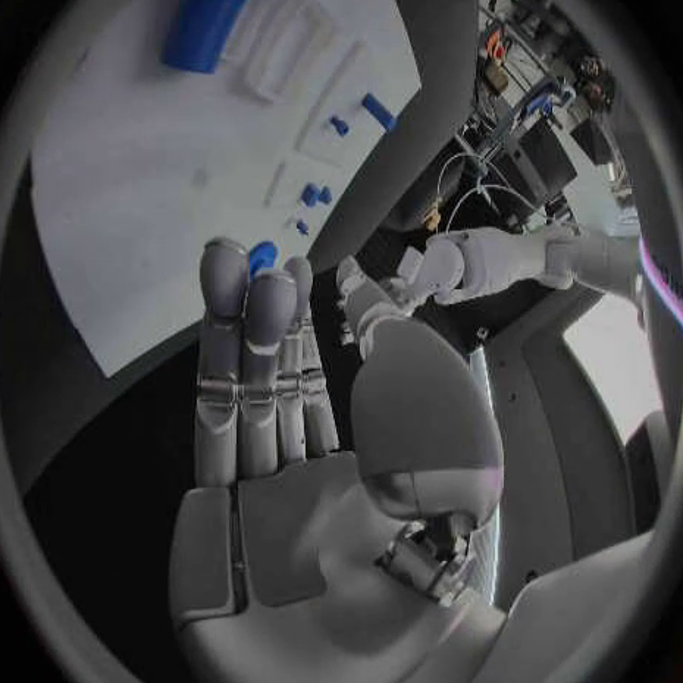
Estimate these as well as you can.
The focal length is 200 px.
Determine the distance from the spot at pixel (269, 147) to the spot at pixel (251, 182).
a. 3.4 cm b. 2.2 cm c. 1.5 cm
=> a. 3.4 cm
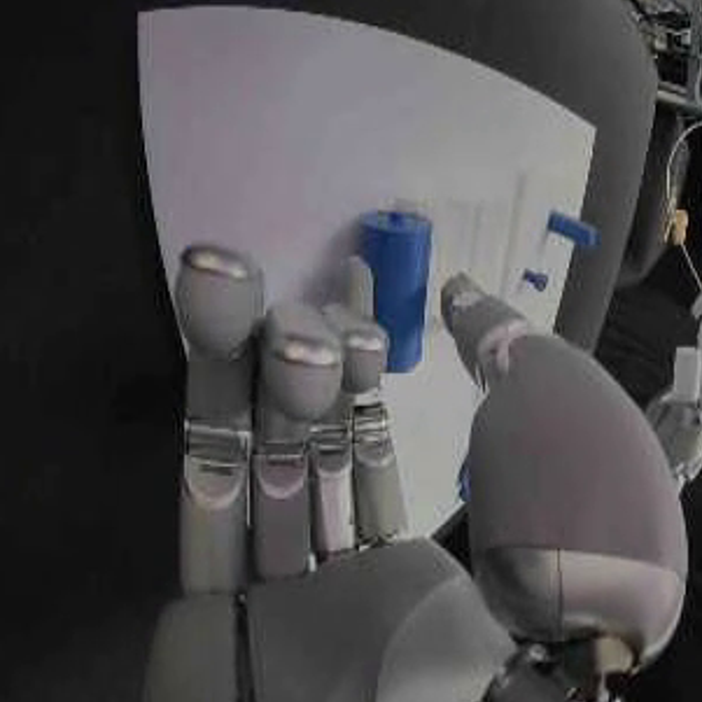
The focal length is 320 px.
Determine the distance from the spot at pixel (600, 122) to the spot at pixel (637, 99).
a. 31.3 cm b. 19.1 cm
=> b. 19.1 cm
